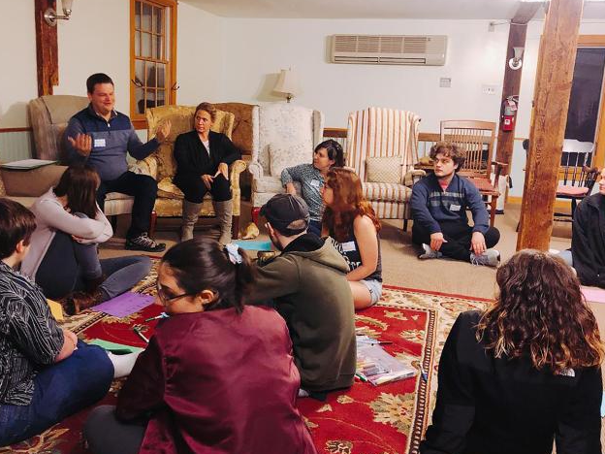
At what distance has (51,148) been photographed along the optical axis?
4450 millimetres

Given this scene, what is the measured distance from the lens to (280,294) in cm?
205

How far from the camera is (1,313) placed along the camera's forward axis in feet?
5.30

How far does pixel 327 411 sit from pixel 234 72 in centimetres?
648

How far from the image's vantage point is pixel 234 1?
21.9 ft

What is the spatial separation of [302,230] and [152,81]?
4.91 m

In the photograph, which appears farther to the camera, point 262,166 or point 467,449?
point 262,166

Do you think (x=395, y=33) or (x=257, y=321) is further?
(x=395, y=33)

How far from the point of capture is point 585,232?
385 cm

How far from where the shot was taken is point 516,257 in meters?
1.55

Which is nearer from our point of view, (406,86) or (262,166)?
(262,166)

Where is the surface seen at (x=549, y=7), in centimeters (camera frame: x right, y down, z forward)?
(142, -127, 349)

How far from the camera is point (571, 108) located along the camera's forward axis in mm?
7447

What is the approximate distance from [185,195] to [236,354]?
334 centimetres

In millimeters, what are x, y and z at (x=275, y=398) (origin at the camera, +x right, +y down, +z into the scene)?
(-63, 403, 1417)

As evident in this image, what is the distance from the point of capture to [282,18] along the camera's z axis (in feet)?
25.2

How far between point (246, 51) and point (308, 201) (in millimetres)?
4230

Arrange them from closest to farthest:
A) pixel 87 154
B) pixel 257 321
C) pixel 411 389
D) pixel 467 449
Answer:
pixel 257 321, pixel 467 449, pixel 411 389, pixel 87 154

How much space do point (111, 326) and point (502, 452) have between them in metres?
1.83

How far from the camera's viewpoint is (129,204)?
4358mm

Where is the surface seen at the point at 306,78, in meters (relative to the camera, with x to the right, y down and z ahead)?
(0.06, -1.92, 7.74)

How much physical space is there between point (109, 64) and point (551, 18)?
12.9 feet

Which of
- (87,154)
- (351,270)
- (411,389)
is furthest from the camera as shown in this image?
(87,154)
